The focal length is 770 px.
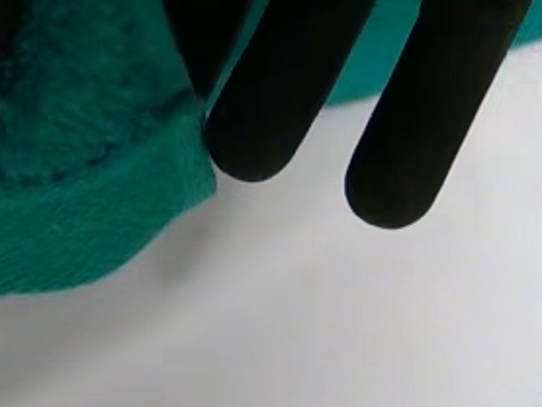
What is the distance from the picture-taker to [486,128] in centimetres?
27.3

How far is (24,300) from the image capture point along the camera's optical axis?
0.554ft

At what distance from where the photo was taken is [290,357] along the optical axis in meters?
0.21

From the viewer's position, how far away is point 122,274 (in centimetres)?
18.4

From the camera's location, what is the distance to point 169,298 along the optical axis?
192mm

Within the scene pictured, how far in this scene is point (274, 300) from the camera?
213mm

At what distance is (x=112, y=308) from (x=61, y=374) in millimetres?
20

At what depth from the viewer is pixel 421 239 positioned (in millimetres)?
249

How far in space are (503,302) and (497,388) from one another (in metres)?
0.03

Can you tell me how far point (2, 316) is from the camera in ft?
0.55

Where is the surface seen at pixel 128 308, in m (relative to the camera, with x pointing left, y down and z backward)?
(0.035, 0.026, -0.185)

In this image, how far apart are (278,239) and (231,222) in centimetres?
1.6

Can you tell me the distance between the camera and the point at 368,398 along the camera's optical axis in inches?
9.04

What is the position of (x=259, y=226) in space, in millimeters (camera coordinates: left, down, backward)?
(4, 6, -212)

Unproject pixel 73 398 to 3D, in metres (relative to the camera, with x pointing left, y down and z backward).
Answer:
(0.046, 0.045, -0.174)

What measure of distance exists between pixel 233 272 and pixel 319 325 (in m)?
0.03
